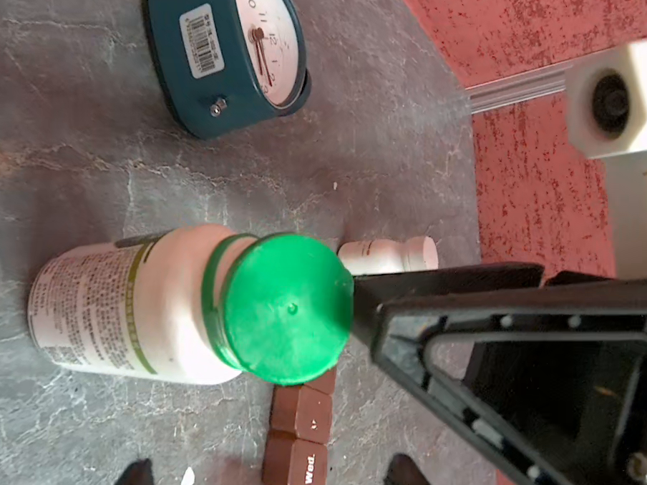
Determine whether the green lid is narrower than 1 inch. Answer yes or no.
No.
